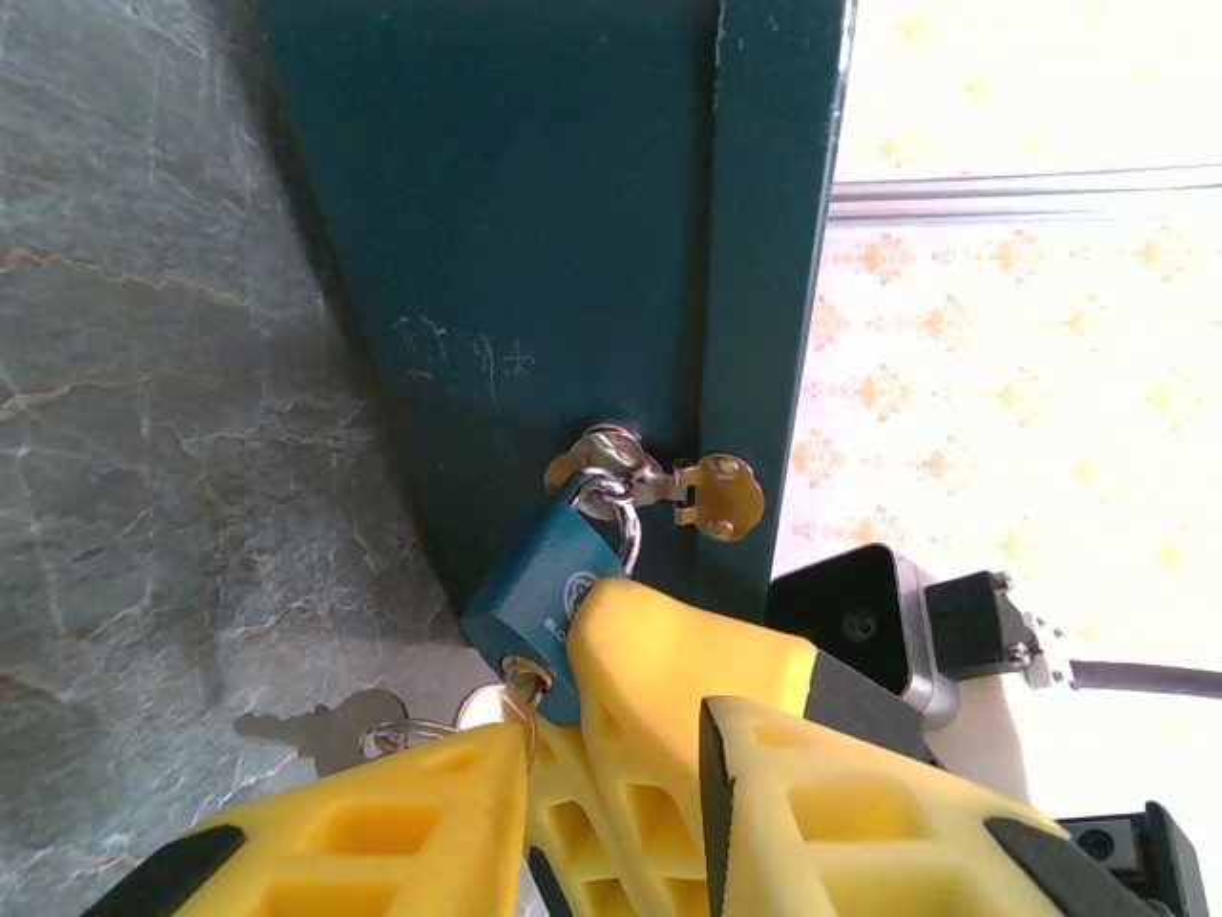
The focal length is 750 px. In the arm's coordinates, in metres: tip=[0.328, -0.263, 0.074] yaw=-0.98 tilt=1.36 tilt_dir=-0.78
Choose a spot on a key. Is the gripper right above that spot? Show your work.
Key: at (325, 734)
Going straight down, the gripper lands at: (188, 682)
Error right in the image ~ 0.028 m
Error up in the image ~ -0.028 m
Image right, in the arm's axes = (cos(yaw), sin(yaw)) = (cos(-0.98), sin(-0.98)) = (0.557, -0.830)
Image up, in the arm's axes = (-sin(yaw), cos(yaw)) = (0.830, 0.557)
Move = error right * image right + error up * image up = 0.028 * (0.557, -0.830) + (-0.028) * (0.830, 0.557) = (-0.008, -0.039) m
New position = tip + move = (0.328, -0.263) + (-0.008, -0.039) = (0.320, -0.302) m
Length of the move = sqrt((-0.008)**2 + (-0.039)**2) = 0.040 m
Lined up (within 0.02 m)? 0.040 >= 0.02, so no
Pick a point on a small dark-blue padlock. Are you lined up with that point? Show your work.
Small dark-blue padlock: at (520, 616)
Going straight down, the gripper lands at: (188, 682)
Error right in the image ~ 0.013 m
Error up in the image ~ 0.008 m
Image right, in the arm's axes = (cos(yaw), sin(yaw)) = (cos(-0.98), sin(-0.98)) = (0.557, -0.830)
Image up, in the arm's axes = (-sin(yaw), cos(yaw)) = (0.830, 0.557)
Move = error right * image right + error up * image up = 0.013 * (0.557, -0.830) + 0.008 * (0.830, 0.557) = (0.014, -0.006) m
New position = tip + move = (0.328, -0.263) + (0.014, -0.006) = (0.342, -0.269) m
Length of the move = sqrt(0.014**2 + (-0.006)**2) = 0.015 m
Lined up (within 0.02 m)? 0.015 < 0.02, so yes
